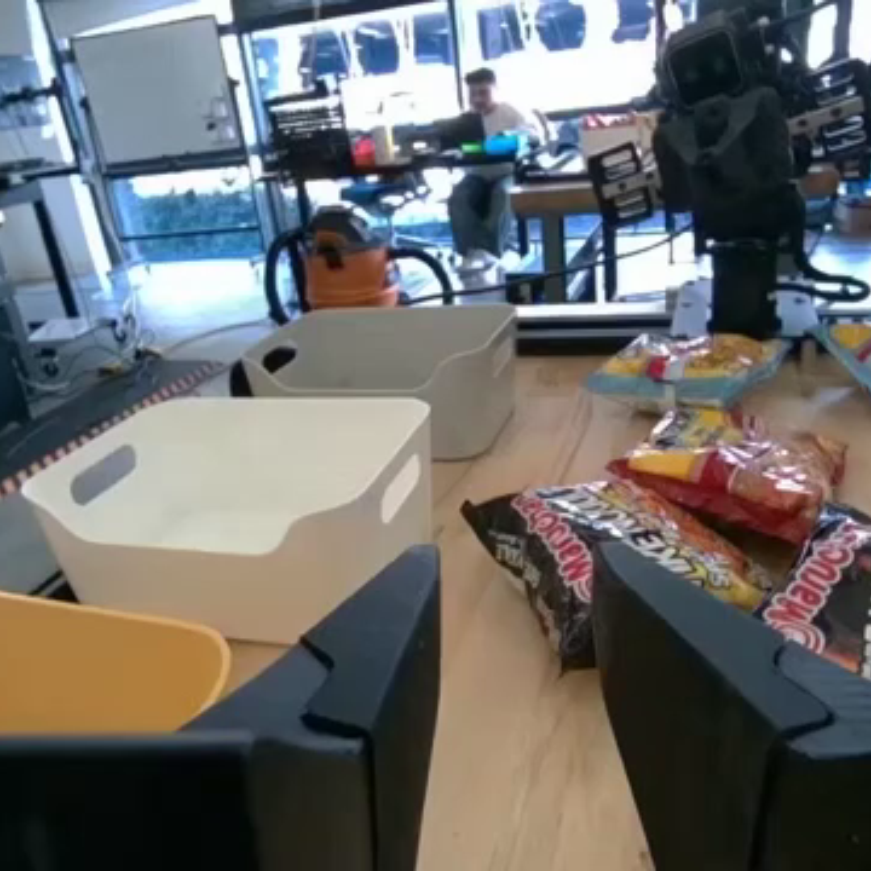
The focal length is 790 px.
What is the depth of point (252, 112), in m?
3.966
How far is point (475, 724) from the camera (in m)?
0.333
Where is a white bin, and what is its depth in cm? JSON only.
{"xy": [235, 506], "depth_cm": 52.8}
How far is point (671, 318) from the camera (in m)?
0.767
